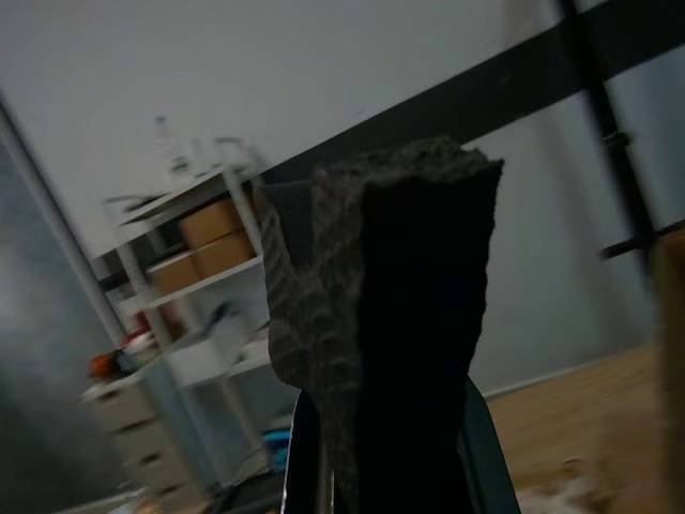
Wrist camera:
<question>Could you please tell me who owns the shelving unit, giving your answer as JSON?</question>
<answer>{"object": "shelving unit", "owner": null, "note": "The owner can't be determined from the photo."}</answer>
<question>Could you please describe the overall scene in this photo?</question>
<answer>This is a dim, tilted view of a room with pale walls crossed by a dark band. A dark, rough-textured piece of material stands out in the foreground. Behind it are a white shelving unit holding boxes and other items, a set of drawers and a light brown surface on the right.</answer>
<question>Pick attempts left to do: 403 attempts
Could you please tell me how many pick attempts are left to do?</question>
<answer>403 attempts are left.</answer>
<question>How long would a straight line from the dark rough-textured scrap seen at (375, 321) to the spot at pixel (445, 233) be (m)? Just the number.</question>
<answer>0.015</answer>
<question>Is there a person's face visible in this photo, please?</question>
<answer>No, there is no face visible.</answer>
